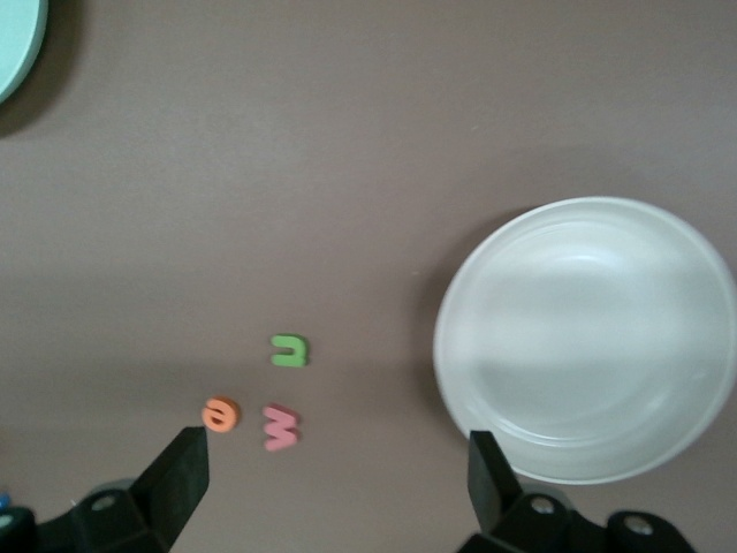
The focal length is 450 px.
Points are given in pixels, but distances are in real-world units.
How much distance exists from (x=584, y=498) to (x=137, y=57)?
1.515 ft

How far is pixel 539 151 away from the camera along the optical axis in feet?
0.990

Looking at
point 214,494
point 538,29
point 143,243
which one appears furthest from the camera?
point 214,494

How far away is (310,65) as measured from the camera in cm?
30.4

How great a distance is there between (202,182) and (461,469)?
289 mm

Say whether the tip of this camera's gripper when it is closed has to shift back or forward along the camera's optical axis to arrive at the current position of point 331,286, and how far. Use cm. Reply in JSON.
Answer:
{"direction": "forward", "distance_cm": 16.2}

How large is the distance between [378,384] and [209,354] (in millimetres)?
131

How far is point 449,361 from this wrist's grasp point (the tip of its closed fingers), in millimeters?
157

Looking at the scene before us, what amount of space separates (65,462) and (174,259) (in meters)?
0.200

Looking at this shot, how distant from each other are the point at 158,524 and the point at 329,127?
0.850ft

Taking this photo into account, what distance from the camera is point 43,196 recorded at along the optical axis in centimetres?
33.2

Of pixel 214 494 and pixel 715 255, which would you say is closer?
pixel 715 255

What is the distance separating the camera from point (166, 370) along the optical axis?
345mm

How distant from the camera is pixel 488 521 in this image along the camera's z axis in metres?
0.121

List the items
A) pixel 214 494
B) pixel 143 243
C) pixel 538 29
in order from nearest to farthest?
pixel 538 29 → pixel 143 243 → pixel 214 494

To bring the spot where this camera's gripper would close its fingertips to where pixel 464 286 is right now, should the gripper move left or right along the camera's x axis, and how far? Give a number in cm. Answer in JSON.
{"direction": "right", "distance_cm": 7.3}

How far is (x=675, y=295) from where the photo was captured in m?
0.300

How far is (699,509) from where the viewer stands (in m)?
0.331

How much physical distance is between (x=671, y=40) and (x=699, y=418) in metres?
0.252

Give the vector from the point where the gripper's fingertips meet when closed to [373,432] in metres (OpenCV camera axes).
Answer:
(0.013, 0.058, 0.177)

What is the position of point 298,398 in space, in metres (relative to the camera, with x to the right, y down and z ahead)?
(-0.055, 0.092, 0.340)

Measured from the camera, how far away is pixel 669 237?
0.287 m

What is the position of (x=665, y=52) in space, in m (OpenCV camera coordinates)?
(0.191, -0.147, 0.288)

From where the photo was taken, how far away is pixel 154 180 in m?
0.324

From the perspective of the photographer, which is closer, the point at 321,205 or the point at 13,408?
the point at 321,205

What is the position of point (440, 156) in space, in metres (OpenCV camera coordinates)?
(0.048, -0.084, 0.307)
